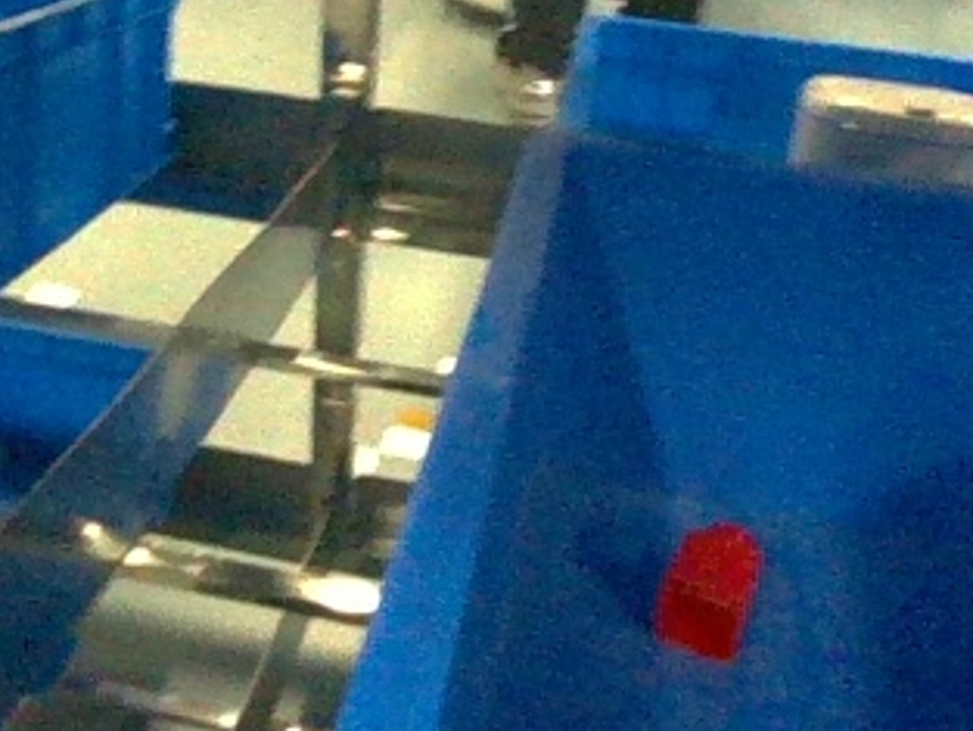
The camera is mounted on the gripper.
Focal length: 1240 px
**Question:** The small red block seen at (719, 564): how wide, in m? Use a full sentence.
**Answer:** The estimated width of the small red block seen at (719, 564) is 0.034 m.

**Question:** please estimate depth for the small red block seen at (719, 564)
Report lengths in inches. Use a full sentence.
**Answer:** The small red block seen at (719, 564) appears at a camera distance of 19.5 in.

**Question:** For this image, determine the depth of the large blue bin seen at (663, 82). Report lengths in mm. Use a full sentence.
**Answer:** From where the picture was taken, the large blue bin seen at (663, 82) is about 943 mm away.

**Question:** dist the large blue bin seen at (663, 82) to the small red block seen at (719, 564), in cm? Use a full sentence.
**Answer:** The segment joining the large blue bin seen at (663, 82) and the small red block seen at (719, 564) has a length of 51.6 cm.

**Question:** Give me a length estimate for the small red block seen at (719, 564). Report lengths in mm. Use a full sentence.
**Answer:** The longest visible dimension of the small red block seen at (719, 564) is 55 mm.

